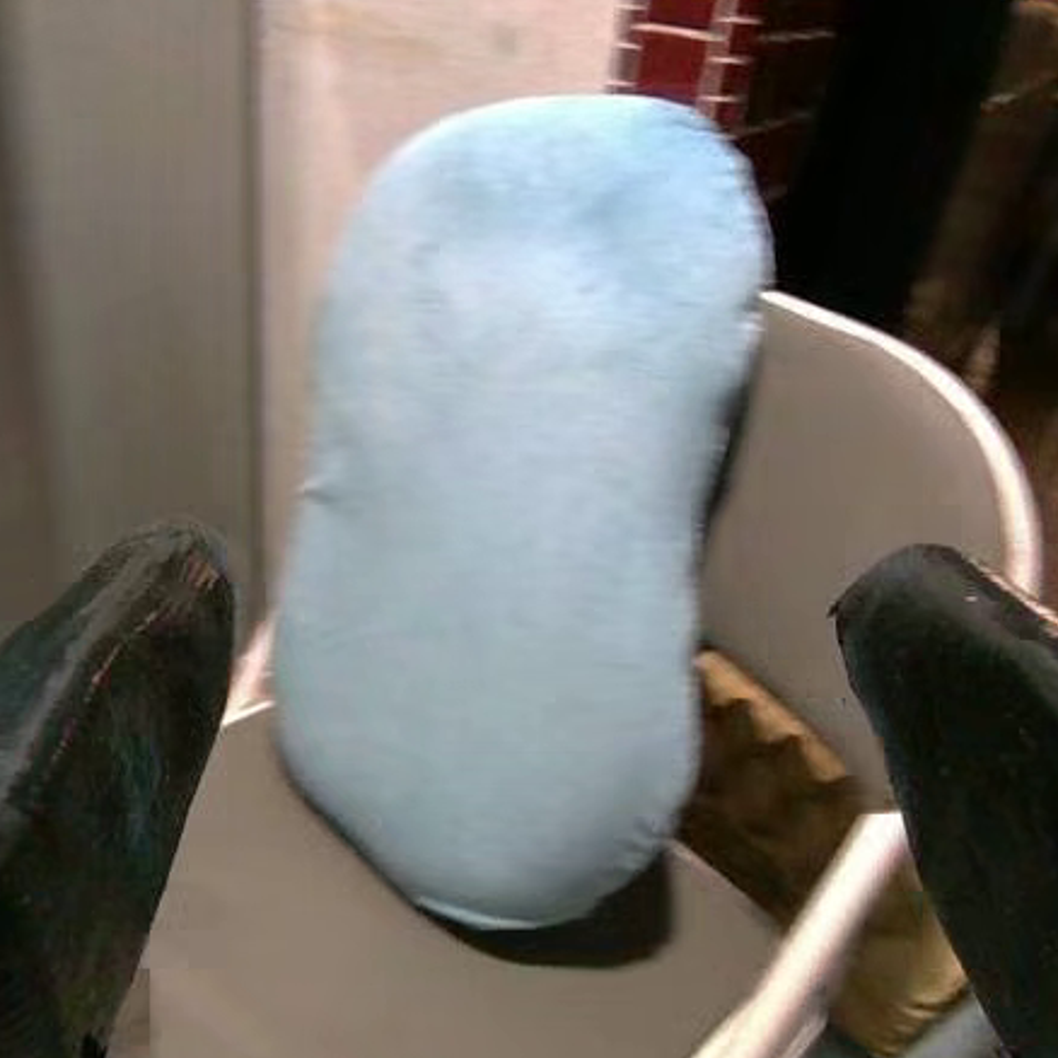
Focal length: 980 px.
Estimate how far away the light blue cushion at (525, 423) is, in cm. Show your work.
True size ≈ 43.3 cm
Endpoints: (452, 918), (574, 94)
Size in the image = √((574 − 452)² + (918 − 94)²) = 833 px
Distance = focal length × true size / size in the image = 980 × 43.3 / 833 = 50.9 cm
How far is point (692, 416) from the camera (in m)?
0.445
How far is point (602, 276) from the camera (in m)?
0.461
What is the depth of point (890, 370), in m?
0.465
